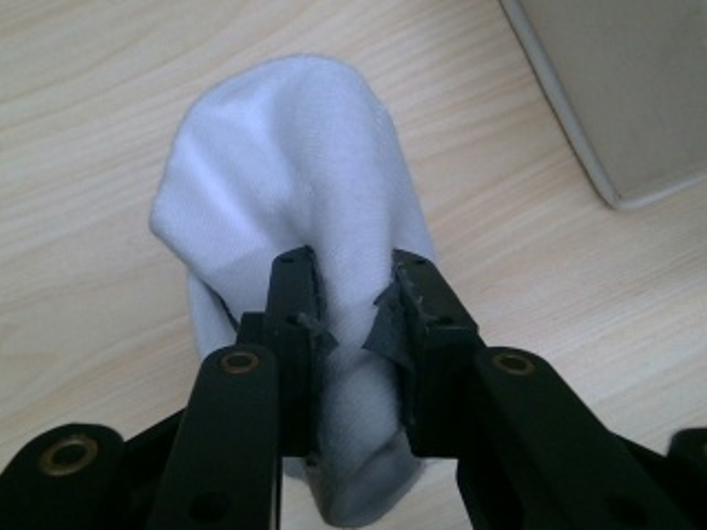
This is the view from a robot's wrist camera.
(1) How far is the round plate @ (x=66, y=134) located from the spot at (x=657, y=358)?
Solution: round plate not visible
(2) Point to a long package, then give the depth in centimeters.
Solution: not found
(3) Range to the spot at (x=237, y=418)?
Solution: 6.0 centimeters
(4) Where in the image do you see a white sock, and how far from the camera (in centimeters)?
Solution: (x=301, y=188), 11.0 centimeters
